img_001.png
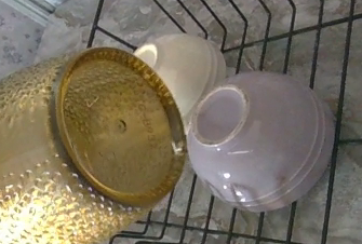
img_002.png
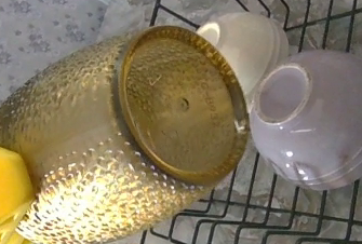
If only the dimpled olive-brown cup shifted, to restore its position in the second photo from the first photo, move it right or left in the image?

Right

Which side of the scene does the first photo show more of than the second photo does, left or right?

Right

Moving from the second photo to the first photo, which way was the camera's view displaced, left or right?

Right

